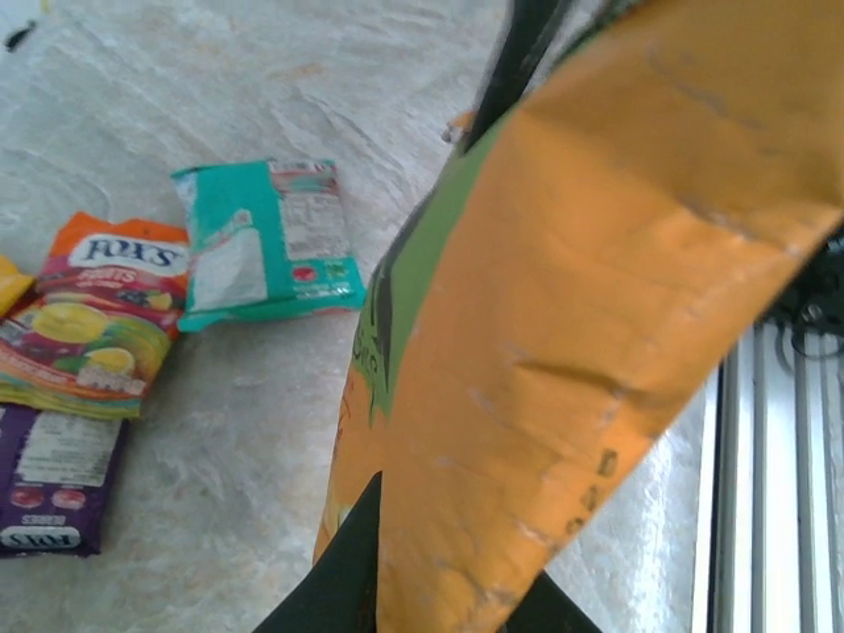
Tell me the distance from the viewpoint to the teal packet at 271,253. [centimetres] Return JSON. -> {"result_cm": 38.3}
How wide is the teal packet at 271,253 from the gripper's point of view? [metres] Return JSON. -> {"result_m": 0.123}
